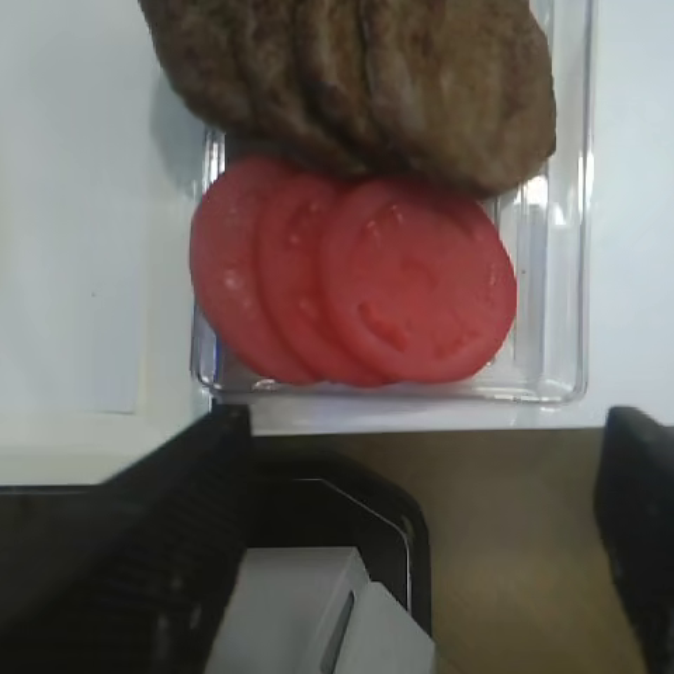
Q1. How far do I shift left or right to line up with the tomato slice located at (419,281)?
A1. Left 0.003 m

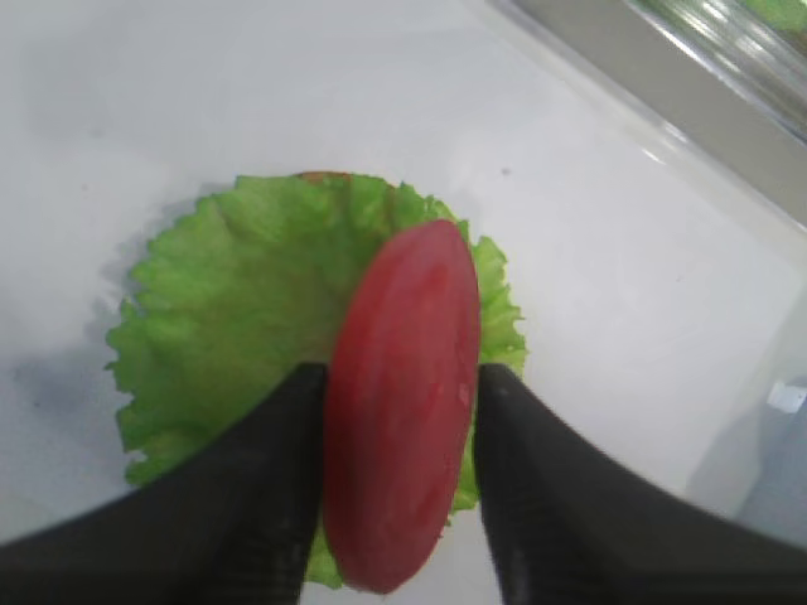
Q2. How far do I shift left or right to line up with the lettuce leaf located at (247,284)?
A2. Left 0.044 m

